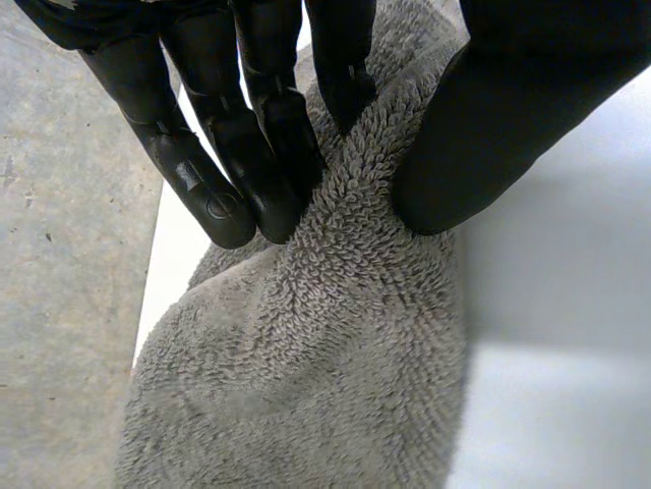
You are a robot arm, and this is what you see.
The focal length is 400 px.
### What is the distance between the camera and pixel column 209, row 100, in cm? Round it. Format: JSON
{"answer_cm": 14}

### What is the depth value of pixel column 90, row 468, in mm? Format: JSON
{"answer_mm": 396}

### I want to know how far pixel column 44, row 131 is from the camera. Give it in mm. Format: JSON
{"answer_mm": 405}

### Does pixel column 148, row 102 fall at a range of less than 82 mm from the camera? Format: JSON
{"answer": false}

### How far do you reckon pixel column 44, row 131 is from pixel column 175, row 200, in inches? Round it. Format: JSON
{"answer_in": 6}

